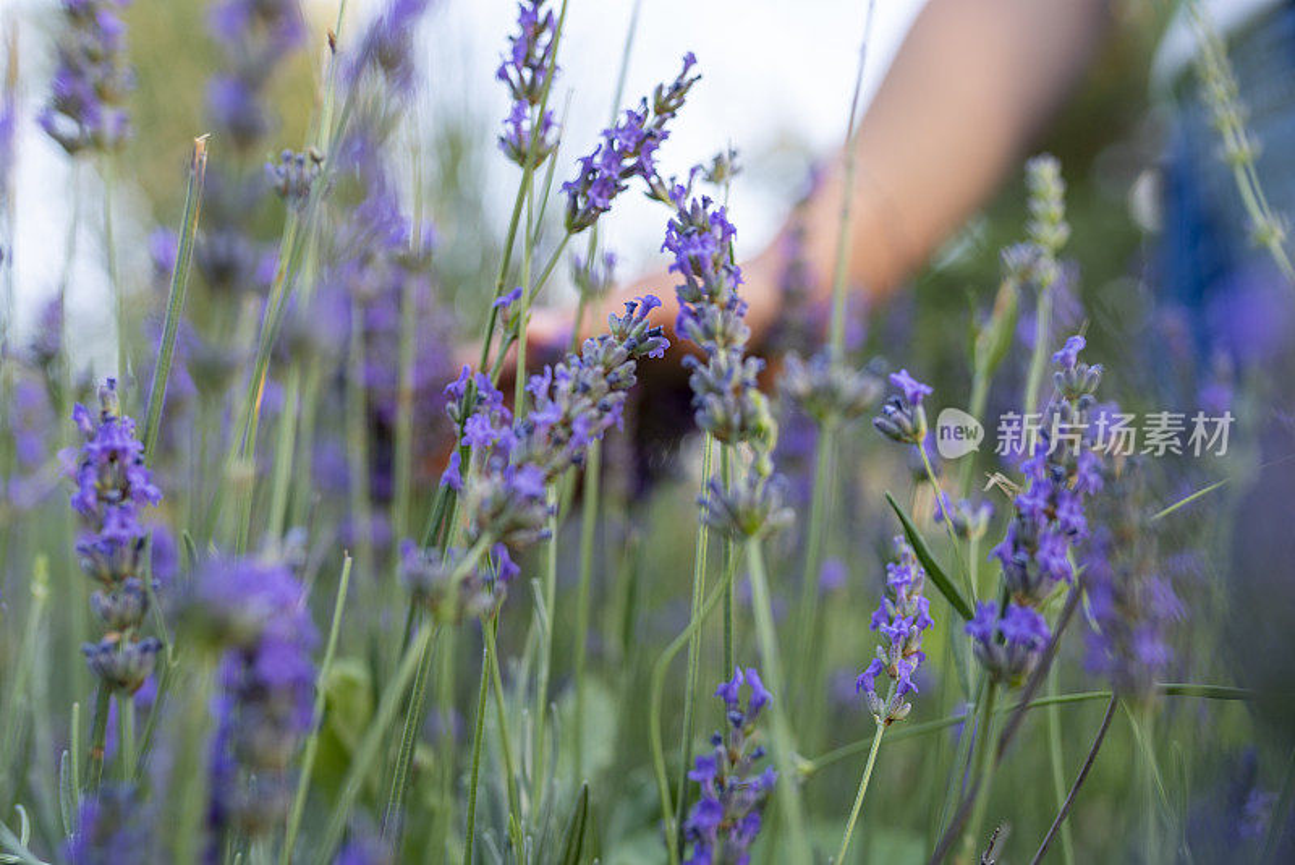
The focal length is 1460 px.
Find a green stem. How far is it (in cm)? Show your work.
Position in the image: (695, 648)
Edges: (679, 849), (708, 434)
Apparent span = sqrt((708 - 679)**2 + (849 - 434)**2) = 416 px
Actual span ~ 7.0 cm
Depth = focal length * actual span / apparent span = 1460 * 7.0 / 416 = 24.6 cm
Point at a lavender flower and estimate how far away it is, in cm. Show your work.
Position in the image: (114, 538)
Edges: (107, 383), (123, 690)
Apparent span = sqrt((123 - 107)**2 + (690 - 383)**2) = 307 px
Actual span ~ 4.7 cm
Depth = focal length * actual span / apparent span = 1460 * 4.7 / 307 = 22.4 cm
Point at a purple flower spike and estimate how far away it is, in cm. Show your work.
Position in the image: (897, 635)
Edges: (884, 723), (910, 546)
Apparent span = sqrt((910 - 884)**2 + (723 - 546)**2) = 179 px
Actual span ~ 3.0 cm
Depth = focal length * actual span / apparent span = 1460 * 3.0 / 179 = 24.5 cm
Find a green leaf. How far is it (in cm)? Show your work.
Position in the image: (931, 562)
Edges: (886, 493), (968, 619)
Apparent span = sqrt((968 - 886)**2 + (619 - 493)**2) = 150 px
Actual span ~ 2.4 cm
Depth = focal length * actual span / apparent span = 1460 * 2.4 / 150 = 23.4 cm
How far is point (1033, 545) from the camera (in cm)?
21.4
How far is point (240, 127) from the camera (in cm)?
21.3
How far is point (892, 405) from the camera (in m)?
0.25
